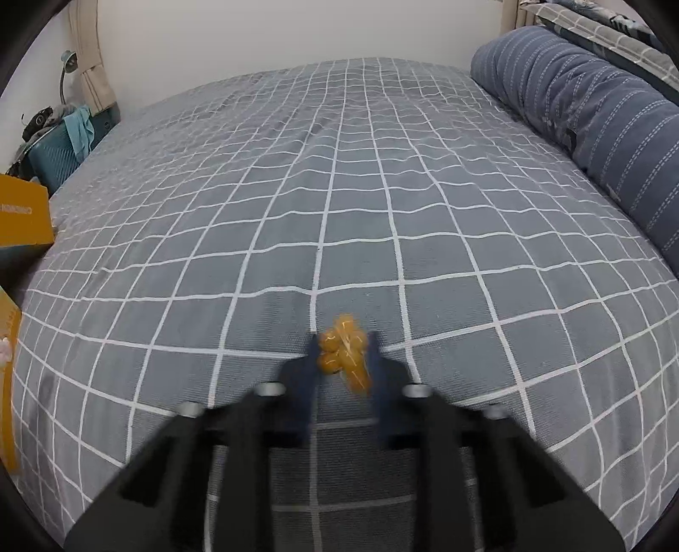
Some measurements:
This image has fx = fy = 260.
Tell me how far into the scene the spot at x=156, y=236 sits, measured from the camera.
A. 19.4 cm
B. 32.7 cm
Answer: A
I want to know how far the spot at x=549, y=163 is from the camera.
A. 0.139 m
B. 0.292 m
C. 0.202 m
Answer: B
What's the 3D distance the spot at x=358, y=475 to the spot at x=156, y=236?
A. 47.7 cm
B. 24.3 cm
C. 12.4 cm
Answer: B
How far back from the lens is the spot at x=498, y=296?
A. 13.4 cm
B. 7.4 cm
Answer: A
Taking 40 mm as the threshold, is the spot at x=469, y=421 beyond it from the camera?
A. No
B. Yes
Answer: B
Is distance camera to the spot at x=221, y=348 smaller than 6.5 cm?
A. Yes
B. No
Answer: B
